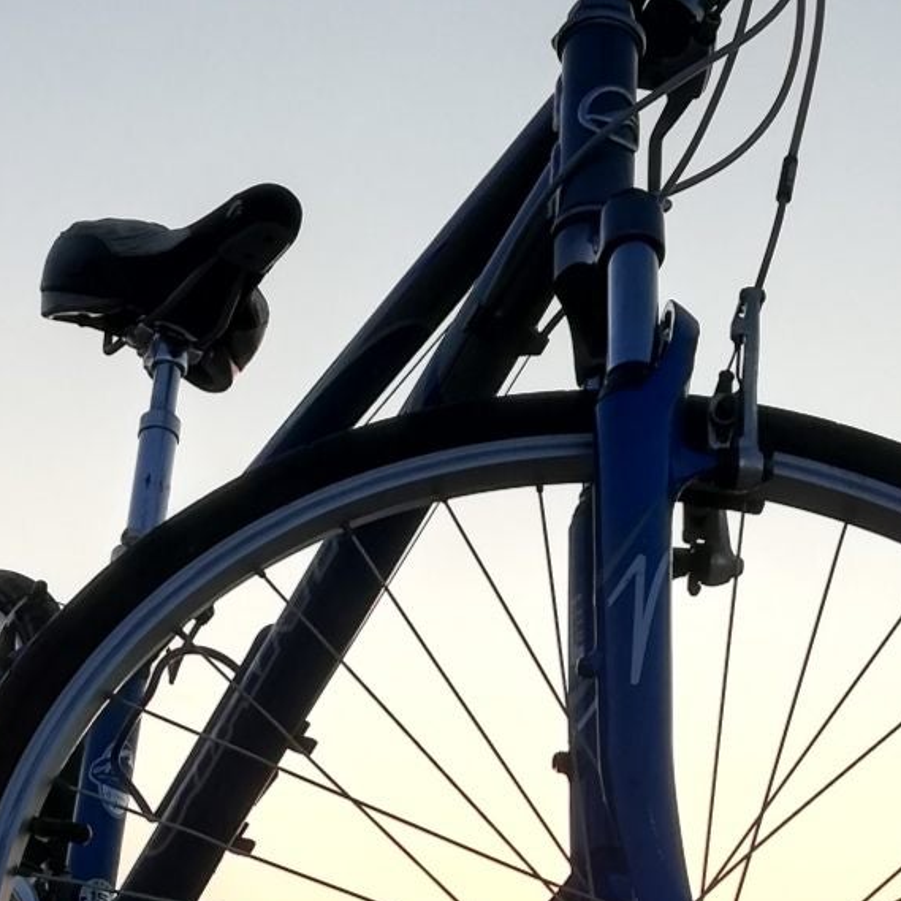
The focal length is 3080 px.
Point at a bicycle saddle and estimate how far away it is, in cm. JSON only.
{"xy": [176, 281], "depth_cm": 195.6}
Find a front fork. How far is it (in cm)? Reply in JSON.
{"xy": [631, 727], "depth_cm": 149.0}
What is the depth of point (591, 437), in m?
1.499
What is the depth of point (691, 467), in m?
1.495
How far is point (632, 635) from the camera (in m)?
1.500
